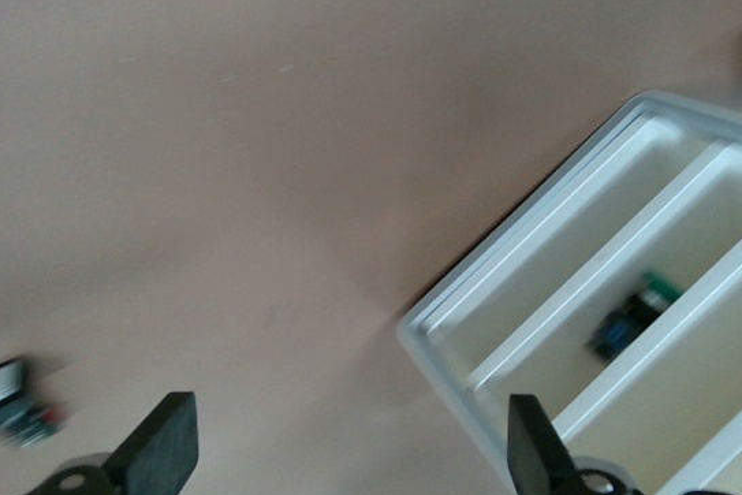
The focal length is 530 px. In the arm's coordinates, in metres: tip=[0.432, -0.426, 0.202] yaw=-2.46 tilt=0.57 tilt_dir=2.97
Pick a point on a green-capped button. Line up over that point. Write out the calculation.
Green-capped button: at (634, 315)
Going straight down, the gripper lands at: (239, 176)
Error right in the picture ≈ 0.265 m
Error up in the picture ≈ -0.127 m
Picture right, in the arm's axes = (cos(yaw), sin(yaw)) = (cos(-2.46), sin(-2.46)) = (-0.777, -0.630)
Picture up, in the arm's axes = (-sin(yaw), cos(yaw)) = (0.630, -0.777)
Move = error right * picture right + error up * picture up = 0.265 * (-0.777, -0.630) + (-0.127) * (0.630, -0.777) = (-0.286, -0.068) m
Goal = tip + move = (0.432, -0.426) + (-0.286, -0.068) = (0.146, -0.494) m
Length of the move = sqrt((-0.286)^2 + (-0.068)^2) = 0.294 m
Lined up before the move (within 0.02 m)? 0.294 >= 0.02, so no
